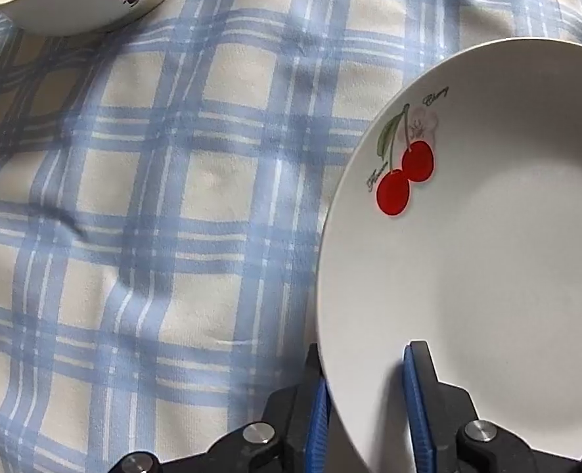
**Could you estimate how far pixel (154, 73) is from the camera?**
0.174 meters.

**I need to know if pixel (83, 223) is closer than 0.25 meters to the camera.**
Yes.

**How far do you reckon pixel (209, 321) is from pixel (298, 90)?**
0.103 meters.

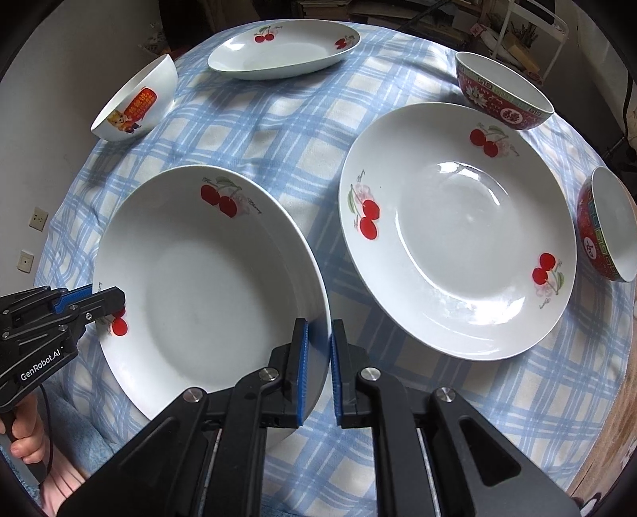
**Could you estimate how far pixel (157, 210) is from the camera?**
0.141 meters.

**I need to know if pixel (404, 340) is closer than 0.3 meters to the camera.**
Yes.

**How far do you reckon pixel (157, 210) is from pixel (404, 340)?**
0.185 meters.

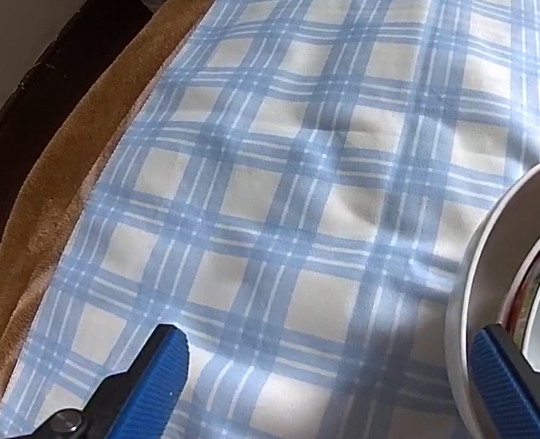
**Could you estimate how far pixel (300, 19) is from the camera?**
0.289 meters.

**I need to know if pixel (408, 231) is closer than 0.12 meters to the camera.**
No.

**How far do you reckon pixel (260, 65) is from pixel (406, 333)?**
0.189 meters.

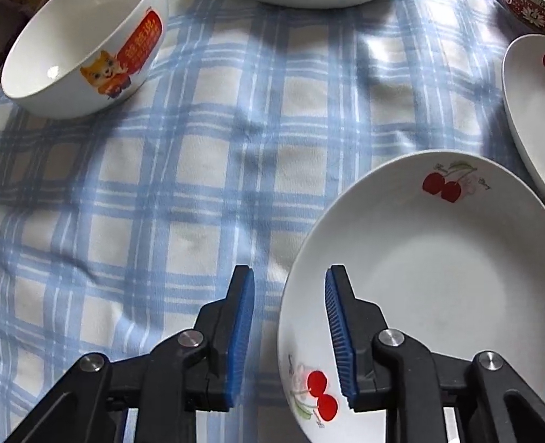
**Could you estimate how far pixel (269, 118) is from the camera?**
0.194 meters.

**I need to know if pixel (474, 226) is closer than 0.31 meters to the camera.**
Yes.

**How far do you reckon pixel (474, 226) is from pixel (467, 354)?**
0.078 meters.

